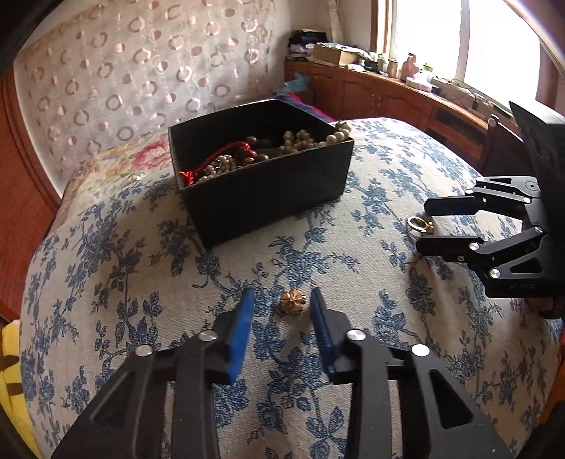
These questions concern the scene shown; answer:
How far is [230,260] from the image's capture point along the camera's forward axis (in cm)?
14.8

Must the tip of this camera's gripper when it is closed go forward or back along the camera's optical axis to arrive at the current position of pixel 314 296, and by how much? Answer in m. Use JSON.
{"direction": "back", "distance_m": 0.021}

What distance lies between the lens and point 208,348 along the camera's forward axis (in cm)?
6.7

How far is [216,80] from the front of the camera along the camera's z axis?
1464 millimetres

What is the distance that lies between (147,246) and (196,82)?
1.941 metres

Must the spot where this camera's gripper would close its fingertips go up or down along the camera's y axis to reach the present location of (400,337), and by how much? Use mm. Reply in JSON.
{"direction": "down", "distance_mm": 25}

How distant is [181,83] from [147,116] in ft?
1.327

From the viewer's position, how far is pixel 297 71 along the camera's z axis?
155.0cm

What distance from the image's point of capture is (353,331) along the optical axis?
76mm

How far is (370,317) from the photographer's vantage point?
12.0cm

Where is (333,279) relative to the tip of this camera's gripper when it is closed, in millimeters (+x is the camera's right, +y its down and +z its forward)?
(33, -9, 7)

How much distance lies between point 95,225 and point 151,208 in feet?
0.271

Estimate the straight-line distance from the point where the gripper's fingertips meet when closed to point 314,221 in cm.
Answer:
6.7

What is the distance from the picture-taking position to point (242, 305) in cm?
9.8

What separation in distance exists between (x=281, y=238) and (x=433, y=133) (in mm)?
1331

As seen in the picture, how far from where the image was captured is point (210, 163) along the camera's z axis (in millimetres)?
185

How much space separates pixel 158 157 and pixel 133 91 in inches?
42.94

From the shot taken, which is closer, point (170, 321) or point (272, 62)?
point (170, 321)

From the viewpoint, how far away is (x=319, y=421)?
0.274 ft

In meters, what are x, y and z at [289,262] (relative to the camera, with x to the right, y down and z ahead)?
(0.005, 0.015, 0.146)

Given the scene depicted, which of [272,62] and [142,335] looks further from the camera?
[272,62]

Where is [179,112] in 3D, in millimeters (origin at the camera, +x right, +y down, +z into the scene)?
(-903, -1130, 1516)

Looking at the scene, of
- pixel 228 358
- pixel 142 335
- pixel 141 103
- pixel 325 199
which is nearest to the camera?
pixel 228 358

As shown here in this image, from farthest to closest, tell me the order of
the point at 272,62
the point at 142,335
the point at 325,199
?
the point at 272,62
the point at 325,199
the point at 142,335

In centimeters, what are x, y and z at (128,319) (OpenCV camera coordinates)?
(-10.8, 5.6, 11.7)

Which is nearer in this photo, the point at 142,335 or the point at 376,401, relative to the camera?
the point at 376,401

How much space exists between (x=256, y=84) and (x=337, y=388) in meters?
2.185
